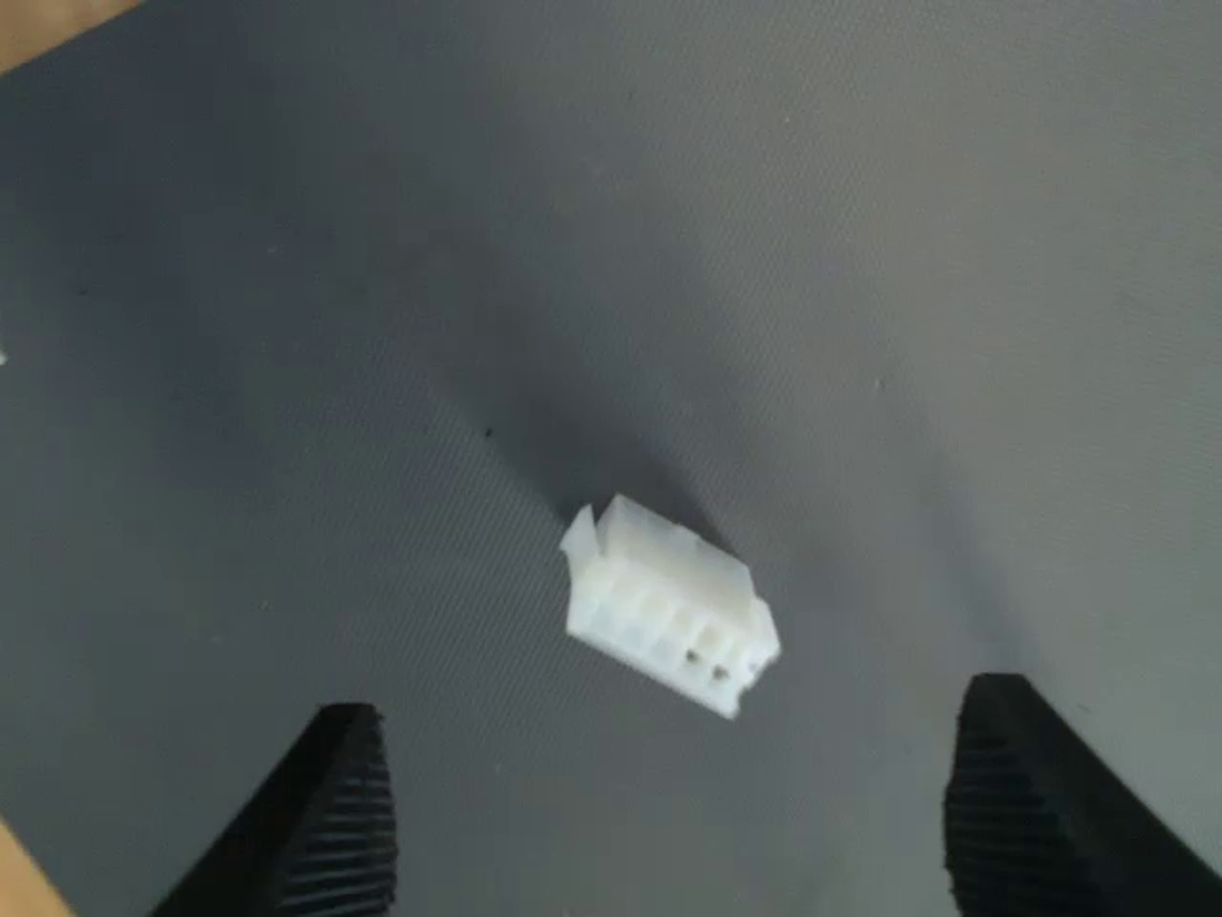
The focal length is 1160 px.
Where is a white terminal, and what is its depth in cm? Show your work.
Position in the image: (671, 604)
Endpoints: (560, 545), (775, 660)
Size in pixels = sqrt((775 - 560)**2 + (660 - 545)**2) = 244 px
Real size ~ 3.2 cm
Depth = focal length * real size / size in pixels = 1160 * 3.2 / 244 = 15.2 cm
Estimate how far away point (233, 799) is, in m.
0.181
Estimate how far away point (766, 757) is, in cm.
17.8
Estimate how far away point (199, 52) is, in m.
0.144
